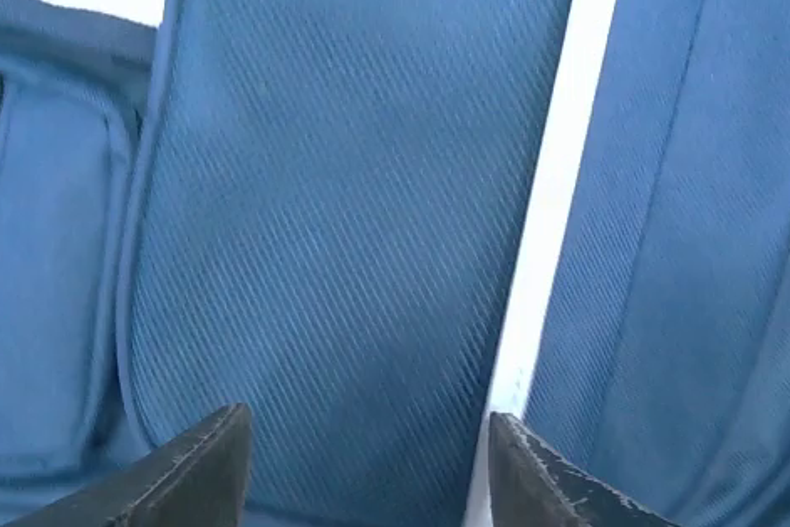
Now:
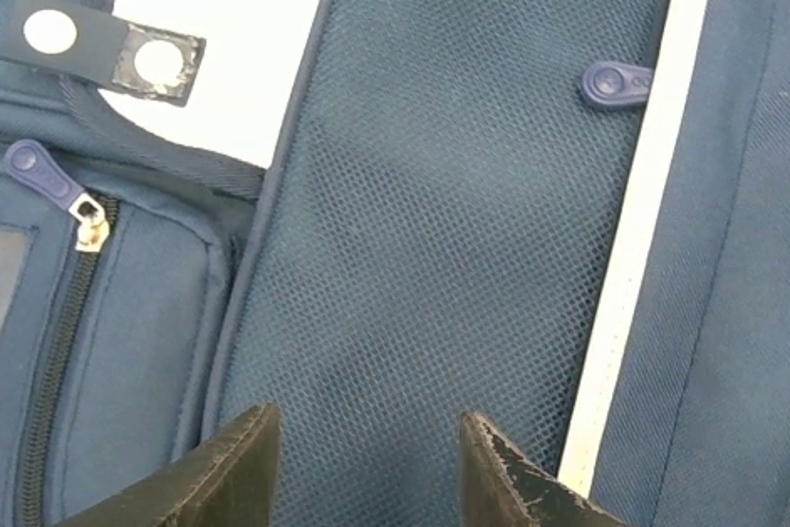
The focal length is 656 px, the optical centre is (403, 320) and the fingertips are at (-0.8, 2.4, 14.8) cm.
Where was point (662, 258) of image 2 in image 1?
[613, 96]
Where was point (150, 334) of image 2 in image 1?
[52, 225]
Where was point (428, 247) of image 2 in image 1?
[348, 102]
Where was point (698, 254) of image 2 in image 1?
[655, 87]
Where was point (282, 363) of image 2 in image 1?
[197, 247]
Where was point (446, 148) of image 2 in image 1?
out of view
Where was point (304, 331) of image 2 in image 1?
[217, 211]
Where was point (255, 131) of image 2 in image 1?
out of view
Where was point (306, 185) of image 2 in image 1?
[203, 39]
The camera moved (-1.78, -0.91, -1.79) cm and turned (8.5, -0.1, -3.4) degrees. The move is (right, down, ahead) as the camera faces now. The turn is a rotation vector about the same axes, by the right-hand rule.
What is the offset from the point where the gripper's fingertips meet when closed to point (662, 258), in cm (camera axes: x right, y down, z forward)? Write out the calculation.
Same point in image 1: (613, 96)
Lens distortion: small
Corrected for the turn = (613, 96) rotated by (-8.5, 0.1, 3.4) degrees = (616, 212)
Parallax in x = 616 − 662 = -46 px
Pixels from centre = 616 − 403 = 213 px
Depth = (focal length × move right − pixels from centre × move ahead) ÷ parallax = (656 × (-1.78) − 213 × (-1.79)) ÷ (-46) = (-1167.68 − (-381.27)) ÷ (-46) = -786.41 ÷ (-46) = 17.1 cm
Right of the camera = (x − centre x) × depth ÷ focal length = (662 − 403) × 17.1 ÷ 656 = 6.8 cm
Down from the camera = (y − centre y) × depth ÷ focal length = (258 − 320) × 17.1 ÷ 656 = -1.6 cm
From the fingertips = (right, down, depth) − fingertips = (6.8, -1.6, 17.1) − (-0.8, 2.4, 14.8) = (7.6, -4.0, 2.3) cm
Between the fingers? no
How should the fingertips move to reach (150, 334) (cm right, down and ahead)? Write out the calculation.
Same point in image 1: (52, 225)
Lens distortion: small
Corrected for the turn = (52, 225) rotated by (-8.5, 0.1, 3.4) degrees = (61, 303)
Parallax in x = 61 − 150 = -89 px
Pixels from centre = 61 − 403 = -342 px
Depth = (focal length × move right − pixels from centre × move ahead) ÷ parallax = (656 × (-1.78) − (-342) × (-1.79)) ÷ (-89) = (-1167.68 − 612.18) ÷ (-89) = -1779.86 ÷ (-89) = 20.0 cm
Right of the camera = (x − centre x) × depth ÷ focal length = (150 − 403) × 20.0 ÷ 656 = -7.7 cm
Down from the camera = (y − centre y) × depth ÷ focal length = (334 − 320) × 20.0 ÷ 656 = 0.4 cm
From the fingertips = (right, down, depth) − fingertips = (-7.7, 0.4, 20.0) − (-0.8, 2.4, 14.8) = (-6.9, -2.0, 5.2) cm
Between the fingers? no
